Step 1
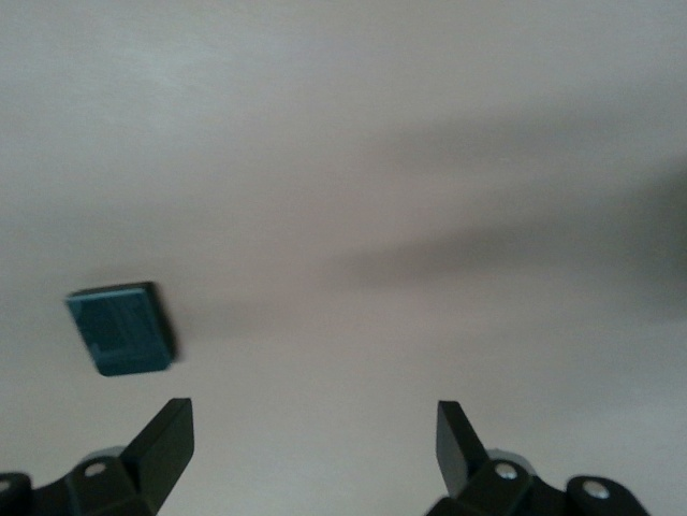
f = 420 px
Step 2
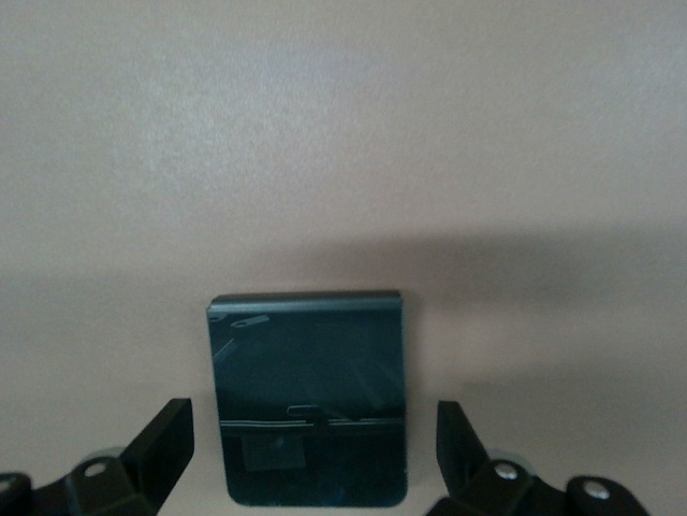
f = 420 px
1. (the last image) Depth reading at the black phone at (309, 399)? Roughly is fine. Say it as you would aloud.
One hundred fifty-eight millimetres
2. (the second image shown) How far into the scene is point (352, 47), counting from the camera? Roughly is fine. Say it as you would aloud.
One hundred fifty-two millimetres
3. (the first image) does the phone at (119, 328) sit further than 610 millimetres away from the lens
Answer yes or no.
No
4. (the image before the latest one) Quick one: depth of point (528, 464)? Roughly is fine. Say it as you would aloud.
Four hundred twenty-six millimetres
